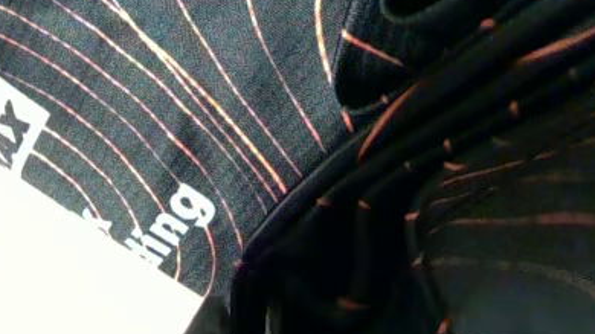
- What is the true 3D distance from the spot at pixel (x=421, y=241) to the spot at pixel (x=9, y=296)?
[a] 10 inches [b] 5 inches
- b
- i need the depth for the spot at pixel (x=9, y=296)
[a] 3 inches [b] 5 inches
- b
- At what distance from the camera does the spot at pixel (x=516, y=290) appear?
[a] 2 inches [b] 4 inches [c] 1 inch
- b
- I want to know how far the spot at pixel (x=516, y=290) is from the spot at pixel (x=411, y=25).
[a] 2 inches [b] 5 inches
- a
